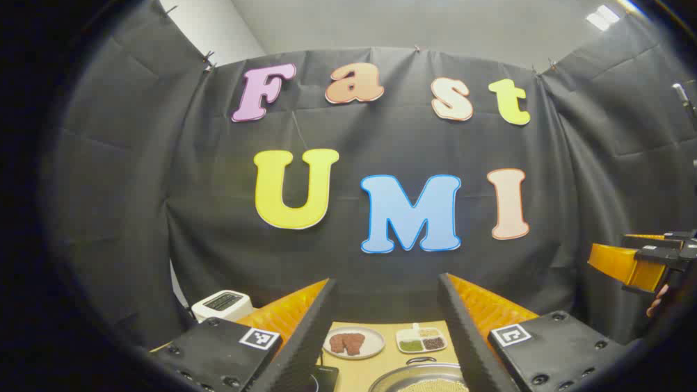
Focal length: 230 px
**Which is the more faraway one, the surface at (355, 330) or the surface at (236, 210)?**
the surface at (236, 210)

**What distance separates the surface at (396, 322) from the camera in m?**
0.743 m

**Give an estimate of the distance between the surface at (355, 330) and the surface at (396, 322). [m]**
0.182 m

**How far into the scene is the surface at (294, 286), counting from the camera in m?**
0.799 m

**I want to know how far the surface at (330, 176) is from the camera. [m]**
0.801 m

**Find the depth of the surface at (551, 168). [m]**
0.625 m

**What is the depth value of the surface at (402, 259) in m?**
0.747 m

